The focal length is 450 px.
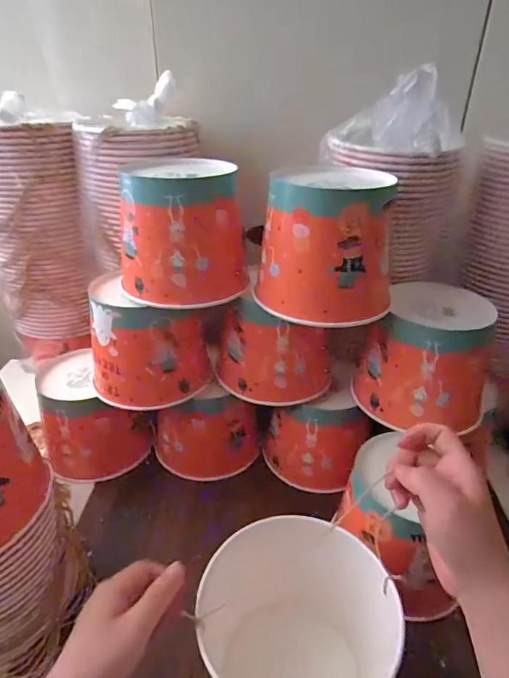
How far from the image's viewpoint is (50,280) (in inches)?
26.81

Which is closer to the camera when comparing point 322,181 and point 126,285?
point 322,181

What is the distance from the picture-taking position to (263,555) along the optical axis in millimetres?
437

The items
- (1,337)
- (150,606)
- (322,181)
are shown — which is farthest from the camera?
(1,337)

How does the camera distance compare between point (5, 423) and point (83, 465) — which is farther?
point (83, 465)

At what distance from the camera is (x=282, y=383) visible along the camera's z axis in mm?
551

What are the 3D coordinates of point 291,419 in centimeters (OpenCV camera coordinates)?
(5.1, 11.0, 60.6)

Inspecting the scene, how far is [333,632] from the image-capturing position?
0.448 metres

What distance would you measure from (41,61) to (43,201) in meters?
1.404

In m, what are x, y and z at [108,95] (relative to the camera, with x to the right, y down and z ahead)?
(-0.579, -0.964, 1.795)

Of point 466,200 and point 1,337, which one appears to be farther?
point 1,337

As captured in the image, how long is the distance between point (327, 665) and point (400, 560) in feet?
0.419

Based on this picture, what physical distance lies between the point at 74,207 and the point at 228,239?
263mm

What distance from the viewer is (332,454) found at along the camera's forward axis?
23.32 inches

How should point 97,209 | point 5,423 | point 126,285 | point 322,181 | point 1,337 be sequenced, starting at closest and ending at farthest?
1. point 5,423
2. point 322,181
3. point 126,285
4. point 97,209
5. point 1,337

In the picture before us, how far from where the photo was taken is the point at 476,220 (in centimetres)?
64.0

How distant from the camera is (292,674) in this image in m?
0.436

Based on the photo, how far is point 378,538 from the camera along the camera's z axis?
45.6 cm

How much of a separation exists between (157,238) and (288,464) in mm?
363

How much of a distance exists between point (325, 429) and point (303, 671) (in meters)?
0.264

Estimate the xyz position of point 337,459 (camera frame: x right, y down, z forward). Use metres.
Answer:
(0.111, 0.161, 0.593)

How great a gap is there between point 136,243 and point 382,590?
41.6 cm

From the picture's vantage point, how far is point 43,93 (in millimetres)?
1710
